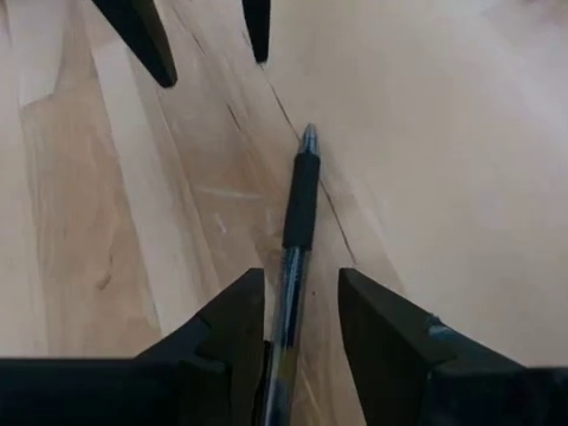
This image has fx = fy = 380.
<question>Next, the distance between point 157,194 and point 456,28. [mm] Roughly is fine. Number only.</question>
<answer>160</answer>
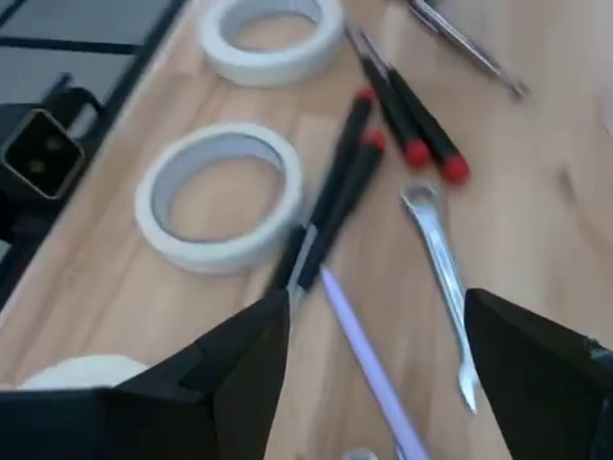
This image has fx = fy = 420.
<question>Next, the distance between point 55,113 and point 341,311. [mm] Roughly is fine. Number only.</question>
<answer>225</answer>
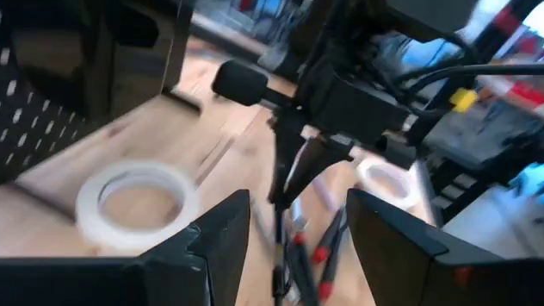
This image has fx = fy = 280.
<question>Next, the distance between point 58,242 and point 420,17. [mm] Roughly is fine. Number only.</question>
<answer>322</answer>
